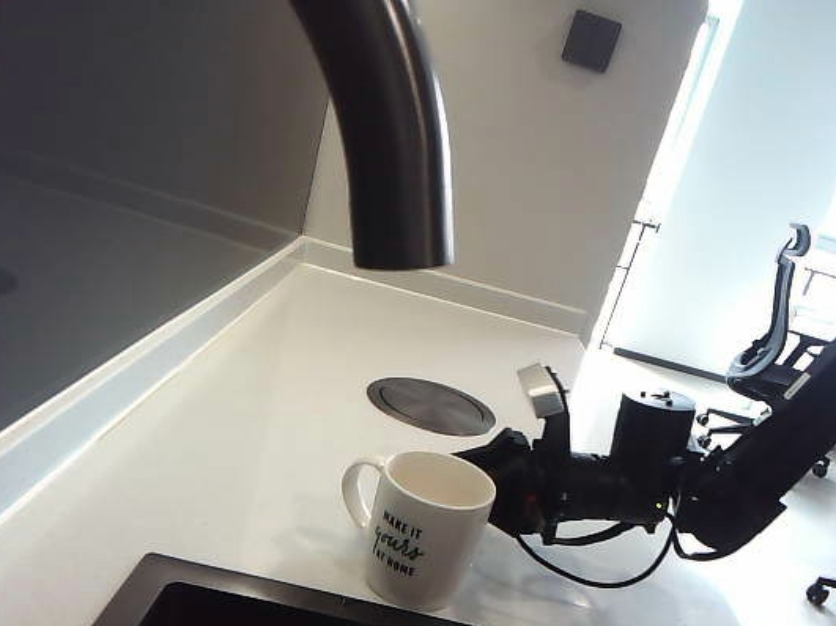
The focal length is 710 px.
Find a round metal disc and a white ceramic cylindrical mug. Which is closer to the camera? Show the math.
Round metal disc: at (425, 405), depth: about 89.9 cm
White ceramic cylindrical mug: at (425, 518), depth: about 49.8 cm
Depths: 49.8 < 89.9
Answer: white ceramic cylindrical mug
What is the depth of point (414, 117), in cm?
15.4
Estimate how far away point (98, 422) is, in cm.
62.4
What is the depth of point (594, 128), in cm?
132.2
